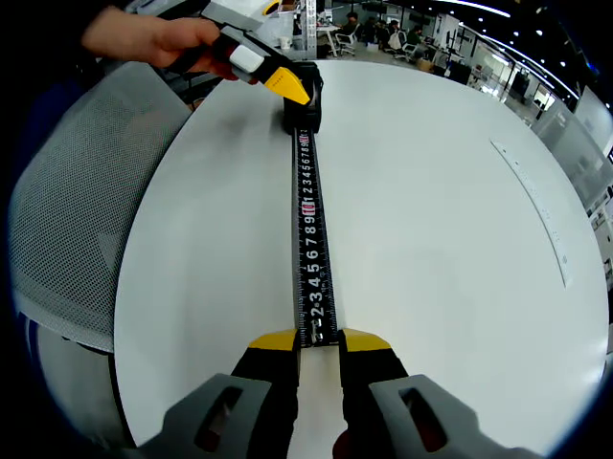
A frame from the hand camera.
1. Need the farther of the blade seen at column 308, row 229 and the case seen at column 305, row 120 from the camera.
The case is the more distant one.
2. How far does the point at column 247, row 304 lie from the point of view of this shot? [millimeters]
About 138 mm from the camera.
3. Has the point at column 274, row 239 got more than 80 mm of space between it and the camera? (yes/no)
yes
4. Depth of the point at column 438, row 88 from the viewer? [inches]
It's roughly 14.7 in from the lens.
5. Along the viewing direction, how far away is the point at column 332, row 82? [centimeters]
Looks like 33.3 cm.
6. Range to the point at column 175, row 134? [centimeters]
Its depth is about 28.1 cm.
